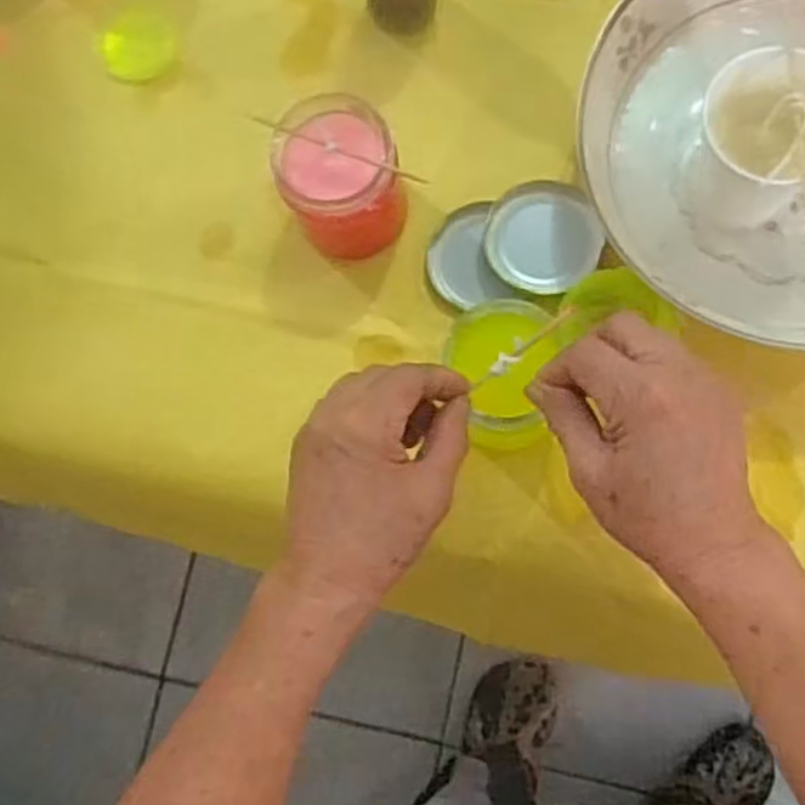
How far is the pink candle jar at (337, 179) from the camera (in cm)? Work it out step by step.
Endpoints: (337, 95), (338, 262)
True size ~ 9.5 cm
Apparent size = sqrt((338 - 337)**2 + (262 - 95)**2) = 167 px
Focal length ~ 870 px
Distance from the camera = focal length * true size / apparent size = 870 * 9.5 / 167 = 49.5 cm
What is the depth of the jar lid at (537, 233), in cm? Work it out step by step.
Endpoints: (483, 242), (605, 242)
True size ~ 7.2 cm
Apparent size = 605 - 483 = 122 px
Distance from the camera = focal length * true size / apparent size = 870 * 7.2 / 122 = 51.3 cm
